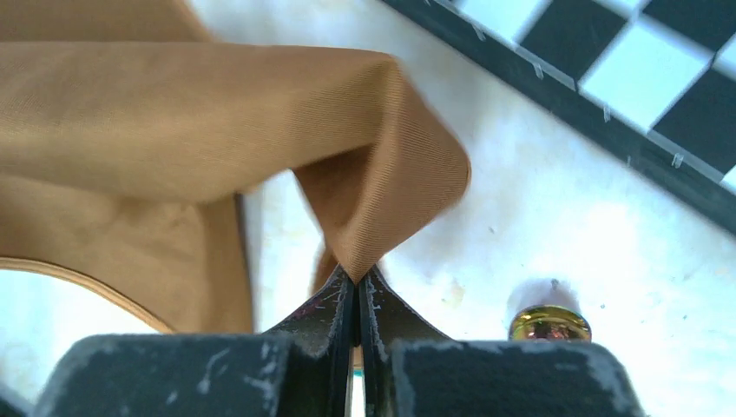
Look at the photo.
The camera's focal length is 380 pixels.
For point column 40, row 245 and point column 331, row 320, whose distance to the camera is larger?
Point column 40, row 245.
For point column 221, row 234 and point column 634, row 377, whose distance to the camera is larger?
Point column 221, row 234.
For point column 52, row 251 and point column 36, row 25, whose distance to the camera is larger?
Point column 52, row 251.
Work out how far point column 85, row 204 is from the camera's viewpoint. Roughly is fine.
25 centimeters.
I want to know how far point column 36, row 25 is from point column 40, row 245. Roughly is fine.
13 centimeters.
